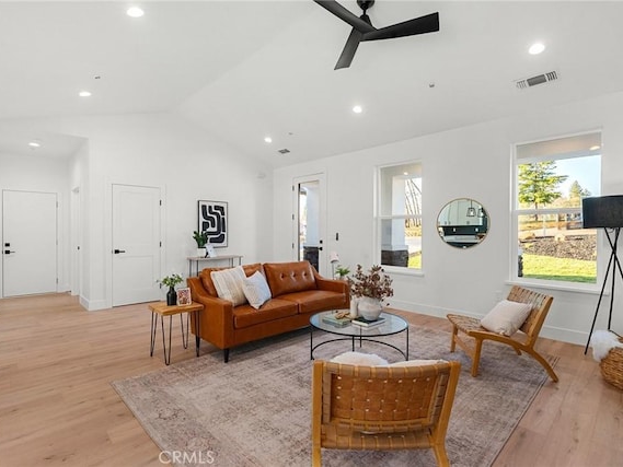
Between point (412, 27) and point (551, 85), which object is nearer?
point (412, 27)

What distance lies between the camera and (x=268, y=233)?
7746 millimetres

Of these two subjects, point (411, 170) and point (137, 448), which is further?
point (411, 170)

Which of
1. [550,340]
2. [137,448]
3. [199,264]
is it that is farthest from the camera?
[199,264]

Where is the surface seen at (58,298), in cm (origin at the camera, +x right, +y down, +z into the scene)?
(-474, 121, 624)

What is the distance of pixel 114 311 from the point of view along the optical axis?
5267 mm

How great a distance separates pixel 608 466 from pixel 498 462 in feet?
1.92

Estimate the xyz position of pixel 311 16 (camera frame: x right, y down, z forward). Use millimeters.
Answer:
(-3, -2210, 3430)

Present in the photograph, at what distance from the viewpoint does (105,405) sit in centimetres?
245

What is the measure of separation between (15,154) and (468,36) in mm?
7588

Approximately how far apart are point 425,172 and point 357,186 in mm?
1280

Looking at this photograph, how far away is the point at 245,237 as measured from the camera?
7.31m

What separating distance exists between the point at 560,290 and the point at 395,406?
3.54 metres

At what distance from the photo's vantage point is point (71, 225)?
6661mm

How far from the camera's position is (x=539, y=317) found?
2889mm

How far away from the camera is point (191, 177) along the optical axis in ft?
21.3

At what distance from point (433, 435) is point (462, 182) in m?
3.92

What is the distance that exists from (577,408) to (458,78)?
3315 millimetres

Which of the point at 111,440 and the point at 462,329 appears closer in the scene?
the point at 111,440

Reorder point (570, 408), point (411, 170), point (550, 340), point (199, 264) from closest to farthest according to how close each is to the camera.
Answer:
point (570, 408), point (550, 340), point (411, 170), point (199, 264)

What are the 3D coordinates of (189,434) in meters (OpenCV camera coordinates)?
(-0.76, 1.25, 2.08)

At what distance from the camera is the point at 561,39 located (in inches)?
120

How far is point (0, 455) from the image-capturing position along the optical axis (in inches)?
75.0
